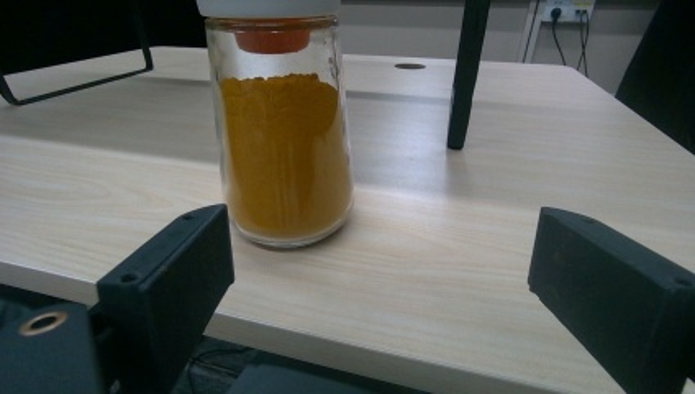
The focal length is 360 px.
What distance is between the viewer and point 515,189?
0.205m

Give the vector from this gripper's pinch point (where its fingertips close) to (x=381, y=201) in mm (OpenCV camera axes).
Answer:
(10, -7, 78)

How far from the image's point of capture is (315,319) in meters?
0.121

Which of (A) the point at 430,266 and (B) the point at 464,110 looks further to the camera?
(B) the point at 464,110

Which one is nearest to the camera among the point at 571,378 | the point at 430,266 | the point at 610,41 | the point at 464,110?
the point at 571,378

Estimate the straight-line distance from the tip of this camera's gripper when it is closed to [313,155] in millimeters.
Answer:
39

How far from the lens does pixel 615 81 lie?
151.4 centimetres

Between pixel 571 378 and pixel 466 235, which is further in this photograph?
pixel 466 235

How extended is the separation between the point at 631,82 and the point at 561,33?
367 mm

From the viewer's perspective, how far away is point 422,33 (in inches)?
64.90

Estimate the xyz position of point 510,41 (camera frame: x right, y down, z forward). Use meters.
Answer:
(0.721, -0.686, 1.550)

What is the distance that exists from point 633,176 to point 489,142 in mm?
91

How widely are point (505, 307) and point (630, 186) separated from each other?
0.147m

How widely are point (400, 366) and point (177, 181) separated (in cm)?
17.0

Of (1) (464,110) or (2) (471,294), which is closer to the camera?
(2) (471,294)

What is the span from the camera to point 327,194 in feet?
0.474

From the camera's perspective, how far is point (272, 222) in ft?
0.464

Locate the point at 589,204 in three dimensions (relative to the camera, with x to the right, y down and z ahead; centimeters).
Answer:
(13.2, 0.3, 19.2)

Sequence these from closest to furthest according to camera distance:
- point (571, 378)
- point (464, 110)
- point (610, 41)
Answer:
point (571, 378), point (464, 110), point (610, 41)

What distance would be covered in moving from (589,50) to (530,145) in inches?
64.26

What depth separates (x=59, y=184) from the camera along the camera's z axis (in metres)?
0.213

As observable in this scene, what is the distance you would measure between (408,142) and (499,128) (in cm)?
8.5

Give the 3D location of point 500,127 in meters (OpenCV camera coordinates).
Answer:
(0.131, -0.060, 0.300)

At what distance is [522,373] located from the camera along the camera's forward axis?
0.104 m

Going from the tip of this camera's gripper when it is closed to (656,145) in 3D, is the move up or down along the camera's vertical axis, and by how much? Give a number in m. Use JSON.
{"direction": "up", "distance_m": 0.048}

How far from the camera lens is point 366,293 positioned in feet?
0.432

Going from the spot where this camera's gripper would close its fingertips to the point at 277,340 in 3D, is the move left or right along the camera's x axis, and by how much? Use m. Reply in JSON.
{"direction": "left", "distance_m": 0.032}
